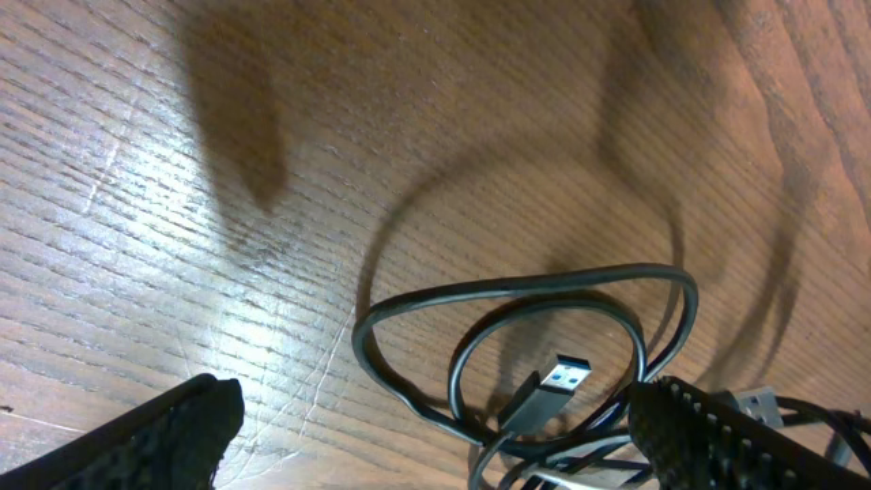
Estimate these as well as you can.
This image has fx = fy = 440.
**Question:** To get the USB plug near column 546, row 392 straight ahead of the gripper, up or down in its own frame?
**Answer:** Down

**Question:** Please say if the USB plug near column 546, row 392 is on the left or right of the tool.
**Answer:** Right

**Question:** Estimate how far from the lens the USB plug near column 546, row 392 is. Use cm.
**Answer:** About 17.5 centimeters

